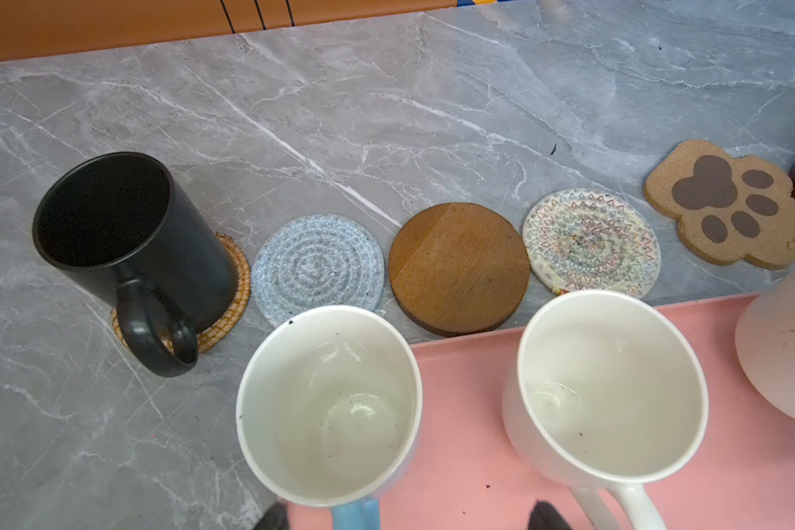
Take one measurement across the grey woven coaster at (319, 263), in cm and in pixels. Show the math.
True size ≈ 10.4 cm
Edge pixels: (251, 277), (382, 256)
Size in pixels = √((382 − 251)² + (277 − 256)²) = 133 px
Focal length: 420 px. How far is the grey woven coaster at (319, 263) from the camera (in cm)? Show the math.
Depth = focal length × true size / size in pixels = 420 × 10.4 / 133 = 32.8 cm
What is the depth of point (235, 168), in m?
0.391
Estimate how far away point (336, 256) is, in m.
0.336
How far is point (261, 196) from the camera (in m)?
0.375
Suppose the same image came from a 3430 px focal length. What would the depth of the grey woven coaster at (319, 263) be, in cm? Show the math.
Depth = focal length × true size / size in pixels = 3430 × 10.4 / 133 = 268.2 cm
